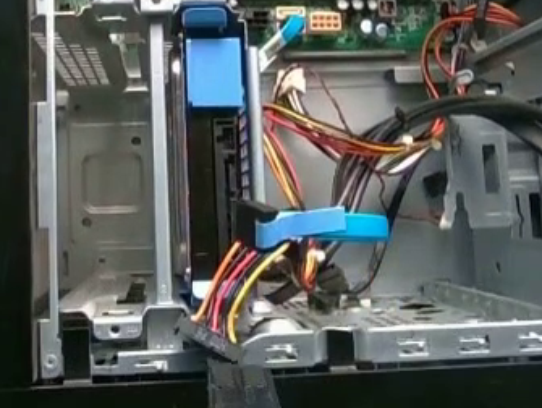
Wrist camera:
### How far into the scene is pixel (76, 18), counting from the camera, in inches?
9.3

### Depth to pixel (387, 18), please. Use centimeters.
39.8

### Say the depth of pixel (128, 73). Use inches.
14.0

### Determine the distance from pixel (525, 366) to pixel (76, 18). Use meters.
0.207

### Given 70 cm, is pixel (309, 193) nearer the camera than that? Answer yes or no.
yes

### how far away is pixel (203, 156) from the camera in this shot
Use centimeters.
24.3

